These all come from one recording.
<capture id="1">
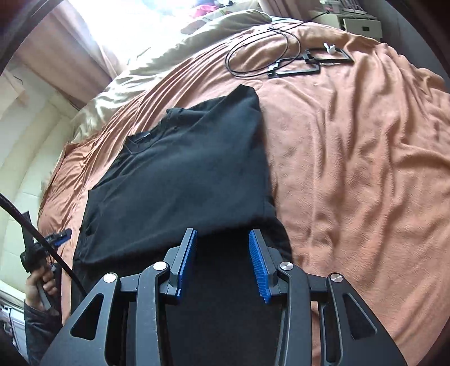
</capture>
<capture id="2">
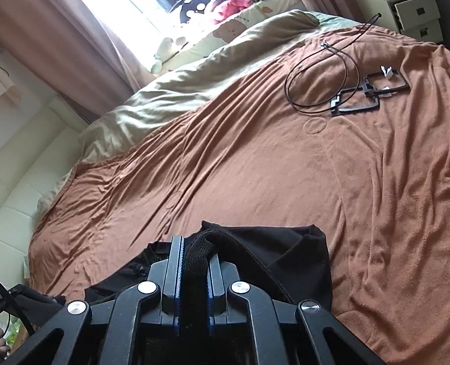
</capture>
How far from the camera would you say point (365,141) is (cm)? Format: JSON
{"estimate_cm": 35.8}
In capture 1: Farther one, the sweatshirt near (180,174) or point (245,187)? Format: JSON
{"estimate": "sweatshirt near (180,174)"}
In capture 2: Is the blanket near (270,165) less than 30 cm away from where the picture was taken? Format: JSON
{"estimate": false}
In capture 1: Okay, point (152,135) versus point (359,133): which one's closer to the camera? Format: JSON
{"estimate": "point (359,133)"}
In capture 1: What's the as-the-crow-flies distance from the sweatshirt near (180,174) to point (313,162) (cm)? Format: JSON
{"estimate_cm": 19.4}
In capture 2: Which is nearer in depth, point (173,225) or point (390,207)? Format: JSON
{"estimate": "point (390,207)"}
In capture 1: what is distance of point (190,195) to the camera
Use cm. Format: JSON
{"estimate_cm": 24.7}
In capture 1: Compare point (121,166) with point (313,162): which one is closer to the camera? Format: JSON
{"estimate": "point (313,162)"}
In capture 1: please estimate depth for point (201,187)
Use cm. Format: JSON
{"estimate_cm": 24.6}
